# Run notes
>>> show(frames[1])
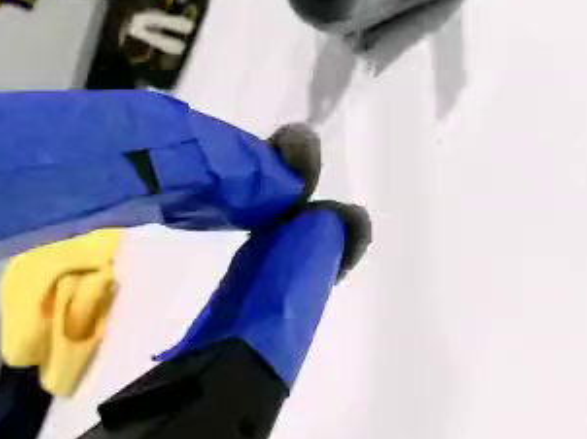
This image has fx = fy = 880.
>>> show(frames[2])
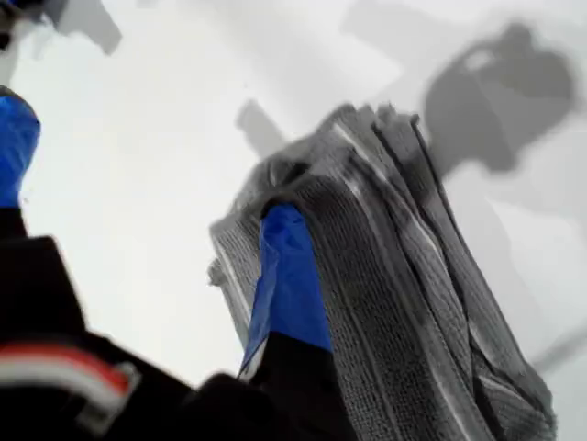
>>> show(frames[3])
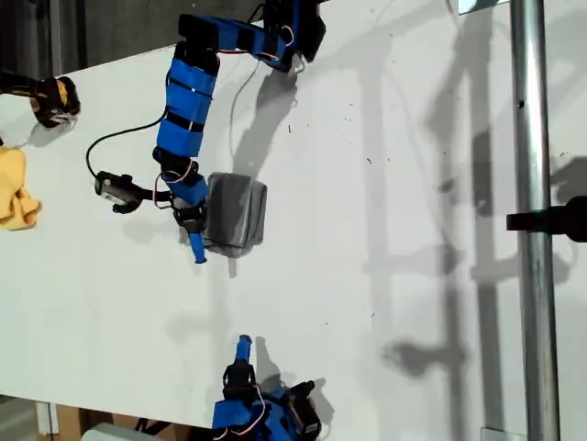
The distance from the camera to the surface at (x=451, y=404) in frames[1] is 22.4 cm.
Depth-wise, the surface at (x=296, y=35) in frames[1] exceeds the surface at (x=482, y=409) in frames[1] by 22.2 cm.
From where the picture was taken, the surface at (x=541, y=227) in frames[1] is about 20.7 cm away.
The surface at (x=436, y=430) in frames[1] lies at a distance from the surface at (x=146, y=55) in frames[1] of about 61.6 cm.
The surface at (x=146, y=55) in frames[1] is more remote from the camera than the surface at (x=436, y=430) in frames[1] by 55.9 cm.
